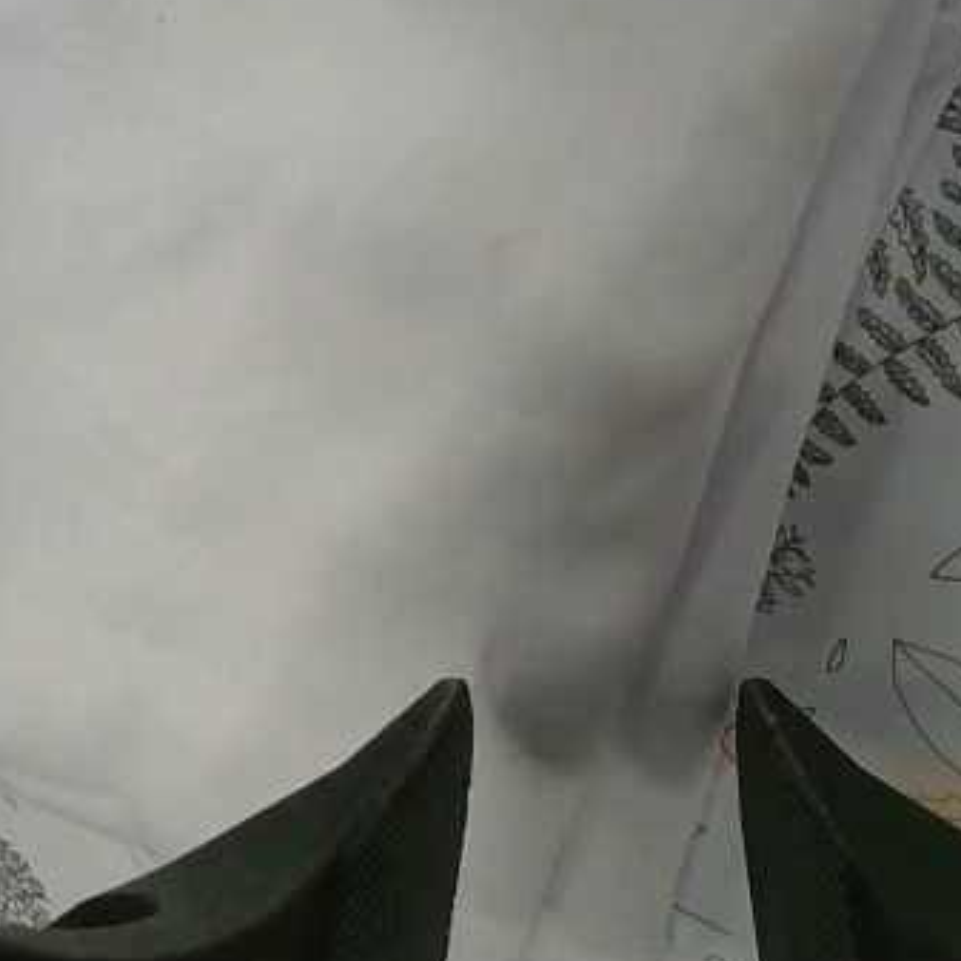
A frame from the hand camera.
In the left-right direction, the white cloth at [272, 297] is displaced from the claw by 0.042 meters left.
Ignoring sideways offset, the white cloth at [272, 297] is ahead of the fingertips along the tool axis by 0.036 meters.
